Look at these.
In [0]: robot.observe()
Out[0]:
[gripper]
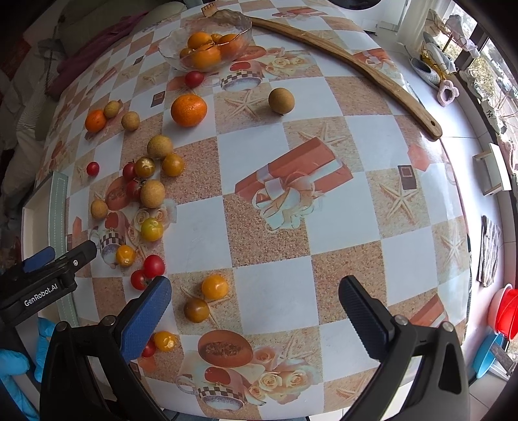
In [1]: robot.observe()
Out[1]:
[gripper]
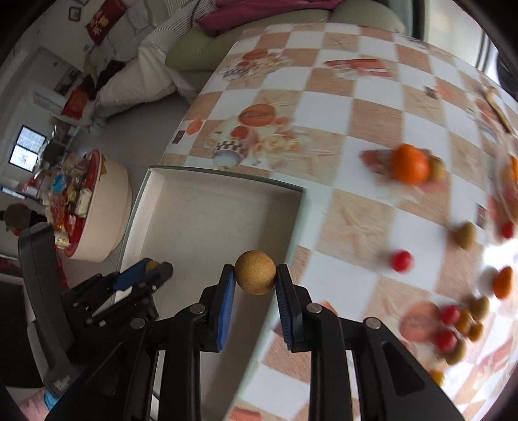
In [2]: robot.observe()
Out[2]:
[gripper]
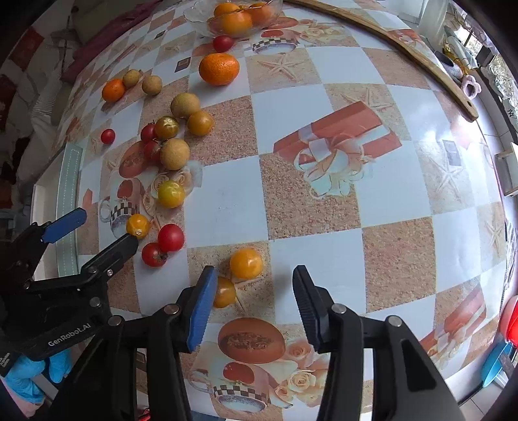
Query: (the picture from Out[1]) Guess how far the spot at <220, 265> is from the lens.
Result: The camera is separated from the spot at <220, 265> by 0.200 metres.
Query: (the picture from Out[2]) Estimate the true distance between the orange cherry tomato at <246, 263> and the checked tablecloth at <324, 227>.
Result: Straight-line distance, the orange cherry tomato at <246, 263> to the checked tablecloth at <324, 227>: 0.058 metres.
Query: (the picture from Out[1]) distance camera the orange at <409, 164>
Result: In camera coordinates, the orange at <409, 164> has a depth of 0.128 metres.
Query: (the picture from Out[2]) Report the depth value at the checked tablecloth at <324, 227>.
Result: The camera depth at the checked tablecloth at <324, 227> is 0.130 metres.
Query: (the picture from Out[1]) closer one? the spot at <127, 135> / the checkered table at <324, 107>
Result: Of the spot at <127, 135> and the checkered table at <324, 107>, the one in front from the camera's view is the checkered table at <324, 107>.
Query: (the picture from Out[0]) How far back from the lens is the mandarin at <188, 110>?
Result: The distance between the lens and the mandarin at <188, 110> is 0.164 metres.
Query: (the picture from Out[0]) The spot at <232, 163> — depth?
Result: Along the camera's viewing axis, the spot at <232, 163> is 0.178 metres out.
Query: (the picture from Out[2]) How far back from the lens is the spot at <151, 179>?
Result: From the lens, the spot at <151, 179> is about 0.167 metres away.
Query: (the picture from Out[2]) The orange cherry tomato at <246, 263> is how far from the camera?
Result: The orange cherry tomato at <246, 263> lies at roughly 0.125 metres from the camera.
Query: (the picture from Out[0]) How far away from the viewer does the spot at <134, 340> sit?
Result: By my estimate, the spot at <134, 340> is 0.060 metres from the camera.
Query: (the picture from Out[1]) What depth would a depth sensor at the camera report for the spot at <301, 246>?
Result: The spot at <301, 246> is at a depth of 0.179 metres.
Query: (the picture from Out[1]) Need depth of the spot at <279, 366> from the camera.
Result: In camera coordinates, the spot at <279, 366> has a depth of 0.158 metres.
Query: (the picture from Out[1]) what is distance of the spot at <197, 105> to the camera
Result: The spot at <197, 105> is at a depth of 0.288 metres.
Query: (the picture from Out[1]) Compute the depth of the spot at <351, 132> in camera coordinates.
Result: The distance from the camera to the spot at <351, 132> is 0.183 metres.
